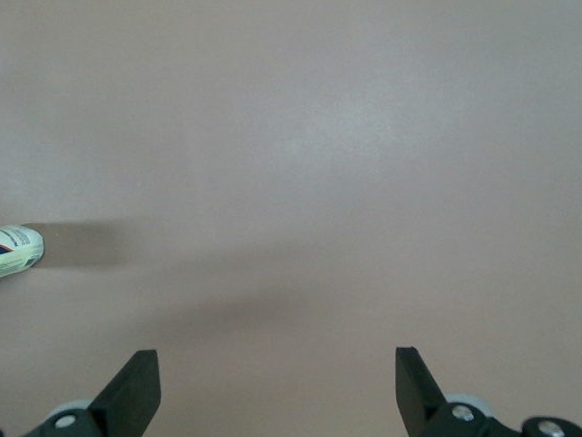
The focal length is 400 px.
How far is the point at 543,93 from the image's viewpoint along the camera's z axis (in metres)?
0.631

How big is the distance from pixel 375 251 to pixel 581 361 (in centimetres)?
41.3

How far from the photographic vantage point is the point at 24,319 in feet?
2.289

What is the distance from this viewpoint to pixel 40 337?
2.299ft

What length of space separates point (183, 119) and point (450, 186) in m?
0.451

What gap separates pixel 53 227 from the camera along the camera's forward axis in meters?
0.678

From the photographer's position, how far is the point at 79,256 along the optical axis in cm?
68.3

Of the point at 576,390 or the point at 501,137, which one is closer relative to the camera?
the point at 501,137

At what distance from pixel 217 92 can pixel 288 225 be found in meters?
0.244

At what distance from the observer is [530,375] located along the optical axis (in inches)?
27.00

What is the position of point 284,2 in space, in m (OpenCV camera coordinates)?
(-0.010, -0.343, 0.627)

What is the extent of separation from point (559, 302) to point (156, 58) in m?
0.786

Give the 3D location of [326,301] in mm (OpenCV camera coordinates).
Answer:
(60, 140, 680)

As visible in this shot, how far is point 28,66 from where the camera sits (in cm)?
64.9

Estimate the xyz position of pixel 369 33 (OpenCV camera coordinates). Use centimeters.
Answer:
(12.6, -29.6, 62.8)

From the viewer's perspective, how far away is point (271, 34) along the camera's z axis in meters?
0.633

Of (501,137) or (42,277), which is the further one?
(42,277)

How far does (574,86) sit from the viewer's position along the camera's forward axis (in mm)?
628

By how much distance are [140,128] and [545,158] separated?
0.666 meters

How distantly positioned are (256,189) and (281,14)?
282mm
